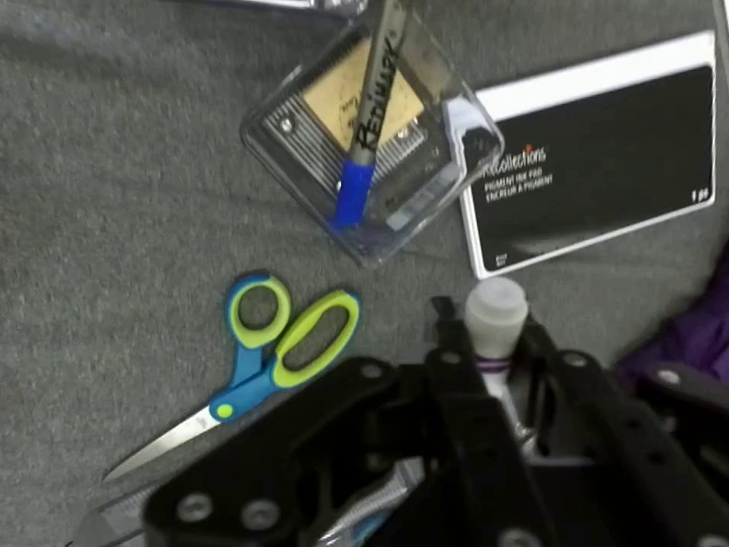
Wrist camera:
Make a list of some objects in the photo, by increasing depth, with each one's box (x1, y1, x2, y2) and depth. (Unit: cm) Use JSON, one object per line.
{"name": "blue marker", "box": [335, 0, 408, 227], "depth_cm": 26.0}
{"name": "yellow sticky note", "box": [302, 39, 424, 150], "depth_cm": 29.7}
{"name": "clear plastic package", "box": [241, 11, 503, 266], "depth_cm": 33.6}
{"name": "blue and green scissors", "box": [103, 274, 361, 482], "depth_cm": 36.9}

